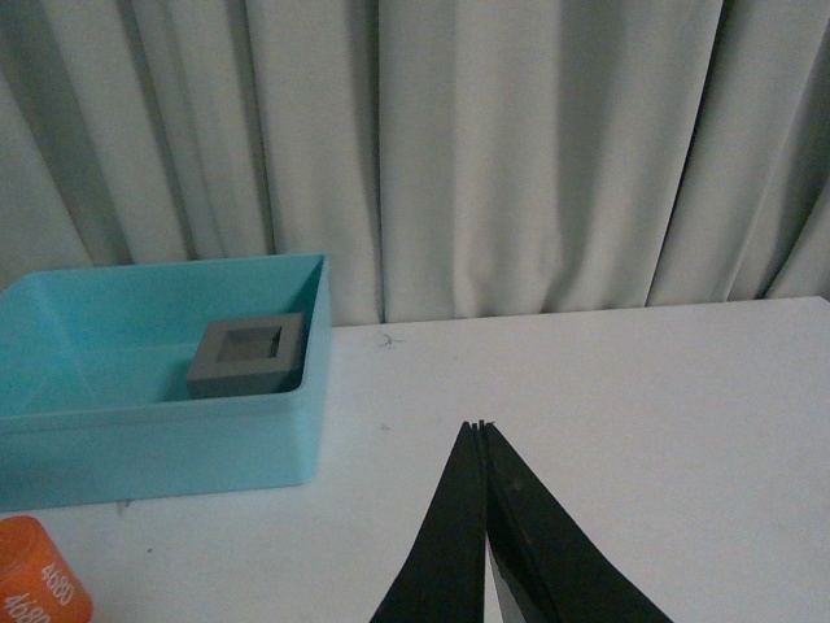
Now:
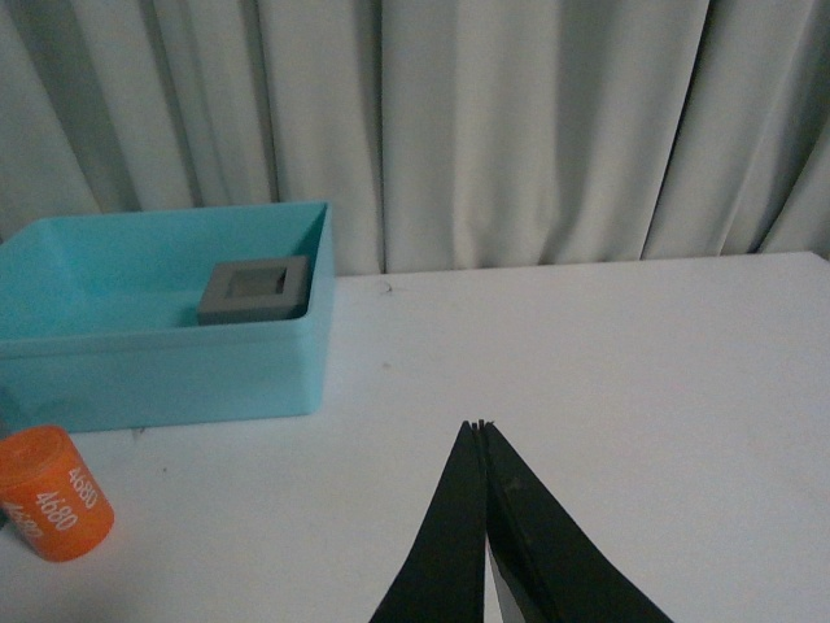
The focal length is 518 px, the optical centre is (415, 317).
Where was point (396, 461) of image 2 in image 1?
[395, 539]
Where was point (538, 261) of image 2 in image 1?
[541, 309]
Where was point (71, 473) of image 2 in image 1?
[45, 570]
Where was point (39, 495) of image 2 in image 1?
[8, 598]
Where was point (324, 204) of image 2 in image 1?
[321, 256]
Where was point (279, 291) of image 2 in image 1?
[273, 354]
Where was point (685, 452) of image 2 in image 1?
[701, 527]
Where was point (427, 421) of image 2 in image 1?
[428, 491]
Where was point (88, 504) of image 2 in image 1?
[63, 601]
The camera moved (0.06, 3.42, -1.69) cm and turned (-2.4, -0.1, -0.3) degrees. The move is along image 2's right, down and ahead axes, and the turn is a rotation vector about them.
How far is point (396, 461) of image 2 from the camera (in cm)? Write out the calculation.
Same point in image 1: (395, 539)
Lens distortion: small
Without the rotation = (395, 539) rotated by (2.4, 0.1, 0.3) degrees = (395, 514)
Shift in y = 514 - 461 = 53 px
Pixels from centre = 514 - 317 = 197 px
Depth = (focal length × move down - pixels from centre × move ahead) / shift = (518 × 3.42 - 197 × (-1.69)) / 53 = (1771.56 - (-332.93)) / 53 = 2104.49 / 53 = 39.7 cm
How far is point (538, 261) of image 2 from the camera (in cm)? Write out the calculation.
Same point in image 1: (541, 309)
Lens distortion: small
Without the rotation = (541, 309) rotated by (2.4, 0.1, 0.3) degrees = (542, 288)
Shift in y = 288 - 261 = 27 px
Pixels from centre = 288 - 317 = -29 px
Depth = (focal length × move down - pixels from centre × move ahead) / shift = (518 × 3.42 - (-29) × (-1.69)) / 27 = (1771.56 - 49.01) / 27 = 1722.55 / 27 = 63.8 cm
